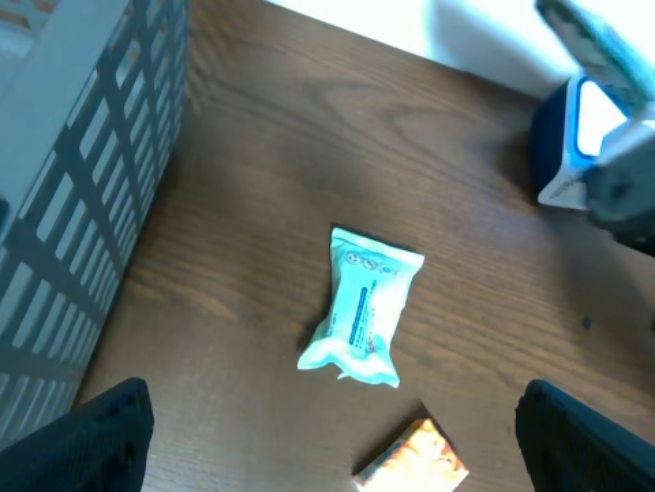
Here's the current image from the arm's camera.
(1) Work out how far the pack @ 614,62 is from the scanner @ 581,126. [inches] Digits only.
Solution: 7.0
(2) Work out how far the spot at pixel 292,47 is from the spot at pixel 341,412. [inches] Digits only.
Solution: 14.8
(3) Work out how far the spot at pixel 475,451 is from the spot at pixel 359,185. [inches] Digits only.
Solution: 10.4
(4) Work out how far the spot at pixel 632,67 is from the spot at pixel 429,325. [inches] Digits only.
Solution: 9.8
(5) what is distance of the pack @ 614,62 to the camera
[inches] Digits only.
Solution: 10.9
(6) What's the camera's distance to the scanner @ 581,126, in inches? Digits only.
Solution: 17.2
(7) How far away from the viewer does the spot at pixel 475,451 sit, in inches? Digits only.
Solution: 14.9
